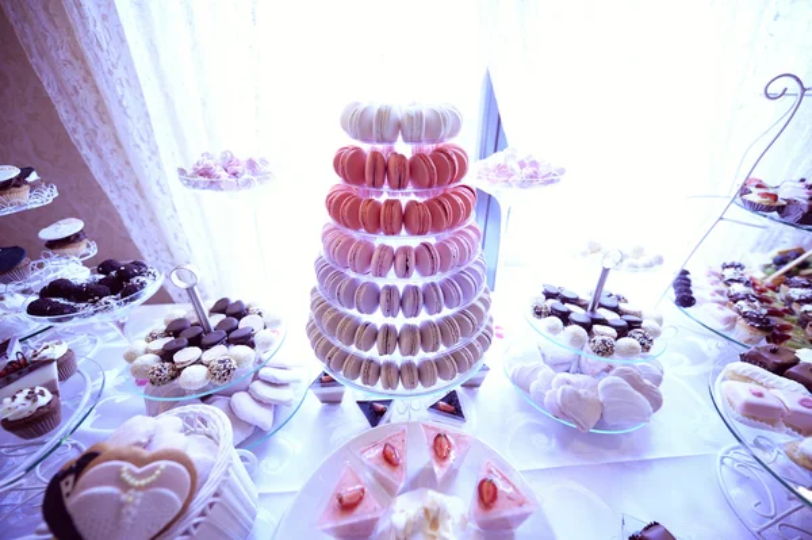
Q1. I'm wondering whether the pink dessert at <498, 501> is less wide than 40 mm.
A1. no

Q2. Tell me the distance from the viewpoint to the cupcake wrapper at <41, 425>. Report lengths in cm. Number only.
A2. 45.1

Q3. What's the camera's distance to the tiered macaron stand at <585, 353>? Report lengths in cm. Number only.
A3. 55.4

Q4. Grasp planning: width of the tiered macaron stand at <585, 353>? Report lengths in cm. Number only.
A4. 23.8

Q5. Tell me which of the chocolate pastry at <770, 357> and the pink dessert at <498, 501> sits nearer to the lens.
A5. pink dessert

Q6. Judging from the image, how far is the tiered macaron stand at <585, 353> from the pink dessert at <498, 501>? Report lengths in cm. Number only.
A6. 23.4

